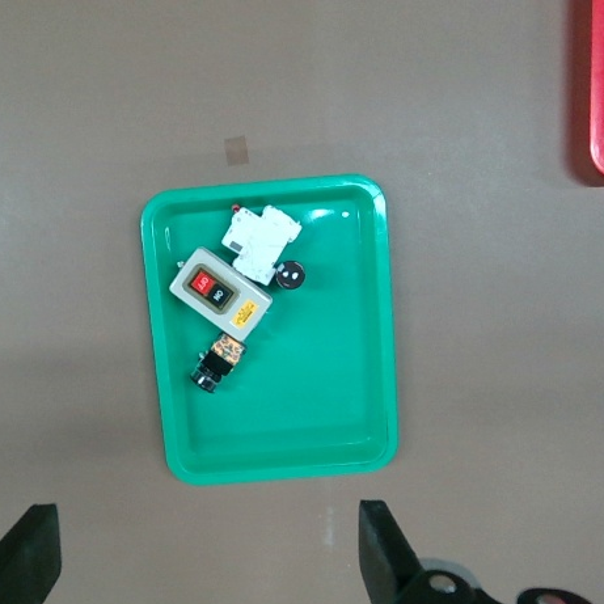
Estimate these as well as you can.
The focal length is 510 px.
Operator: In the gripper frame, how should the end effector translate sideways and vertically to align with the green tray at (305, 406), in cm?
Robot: Right by 8.2 centimeters and down by 7.7 centimeters.
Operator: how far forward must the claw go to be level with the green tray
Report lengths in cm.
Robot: 42.7 centimeters.
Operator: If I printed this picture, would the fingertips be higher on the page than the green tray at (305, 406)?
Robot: No.
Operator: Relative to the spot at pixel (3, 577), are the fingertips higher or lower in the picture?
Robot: Higher.
